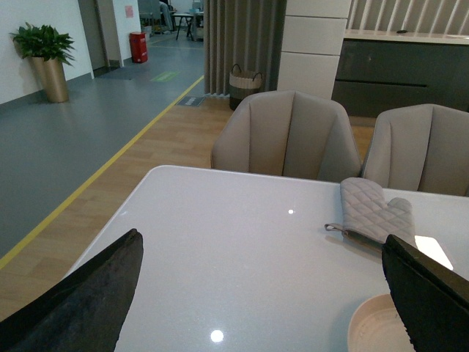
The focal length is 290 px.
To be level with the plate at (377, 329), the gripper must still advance 18 cm.
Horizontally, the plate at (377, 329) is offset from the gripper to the right.
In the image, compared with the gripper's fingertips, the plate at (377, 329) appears lower.
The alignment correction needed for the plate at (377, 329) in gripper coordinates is 20 cm to the right and 33 cm down.
